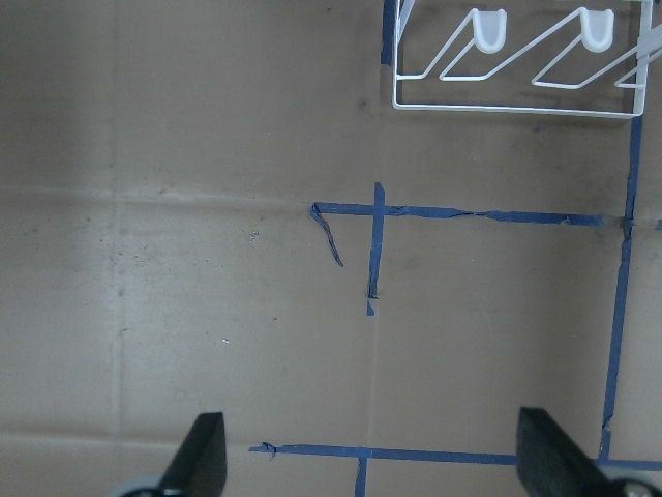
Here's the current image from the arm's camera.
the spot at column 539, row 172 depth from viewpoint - 456 millimeters
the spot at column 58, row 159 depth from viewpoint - 458 millimeters
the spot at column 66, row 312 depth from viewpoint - 470 millimeters
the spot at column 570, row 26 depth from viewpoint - 443 millimeters
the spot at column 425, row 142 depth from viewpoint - 455 millimeters
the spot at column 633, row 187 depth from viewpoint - 456 millimeters
